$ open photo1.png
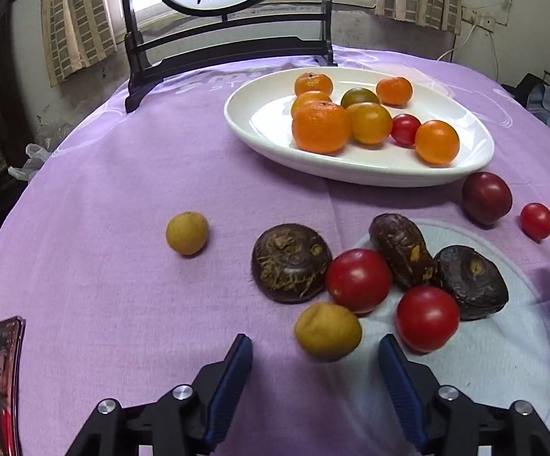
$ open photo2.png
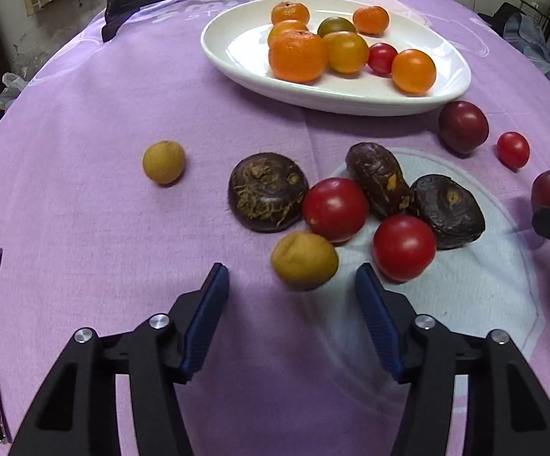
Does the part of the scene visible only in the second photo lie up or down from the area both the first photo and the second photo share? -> Down
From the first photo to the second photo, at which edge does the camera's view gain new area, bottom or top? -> Bottom
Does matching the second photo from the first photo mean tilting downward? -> Yes
